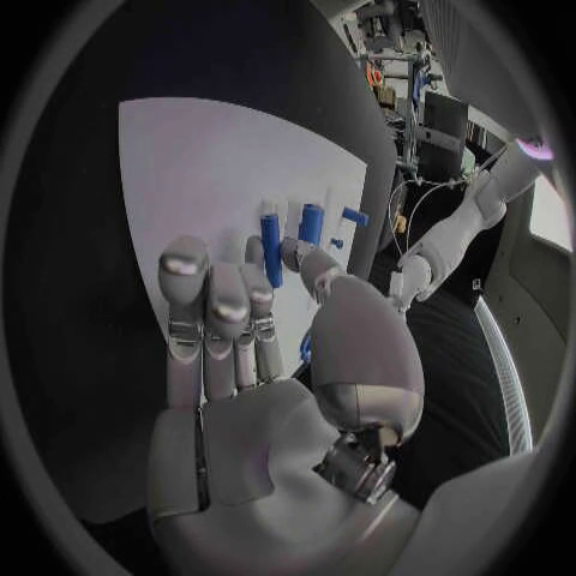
Is the gap between the camera and pixel [209, 174] smaller than 7.7cm? Answer: no
Checking: how far is pixel [167, 217] from my camera right now in cm? Answer: 8.9
how far away is pixel [216, 195] from pixel [258, 207]
In cm, please. Answer: 4.3
Compare the depth of pixel [310, 143] and pixel [216, 195]. Which is farther? Answer: pixel [310, 143]
Quick one: depth of pixel [258, 207] in cm? Answer: 14.3
